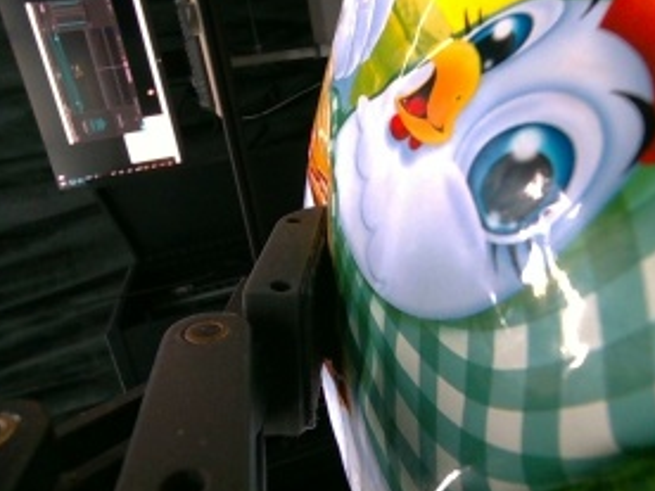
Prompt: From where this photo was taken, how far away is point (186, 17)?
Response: The depth is 4.8 ft.

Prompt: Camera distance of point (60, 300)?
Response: Maybe 7.1 ft.

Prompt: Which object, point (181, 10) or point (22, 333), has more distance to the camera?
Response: Point (22, 333) is farther.

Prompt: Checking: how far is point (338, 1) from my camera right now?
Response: It's about 5.3 ft away.

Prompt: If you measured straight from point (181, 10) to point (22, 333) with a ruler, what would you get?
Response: They're about 4.7 ft apart.

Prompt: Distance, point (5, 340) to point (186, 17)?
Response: That's roughly 4.9 ft.

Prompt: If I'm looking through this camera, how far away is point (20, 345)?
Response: Depth: 7.1 ft.

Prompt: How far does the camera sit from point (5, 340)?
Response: Its depth is about 7.1 ft.

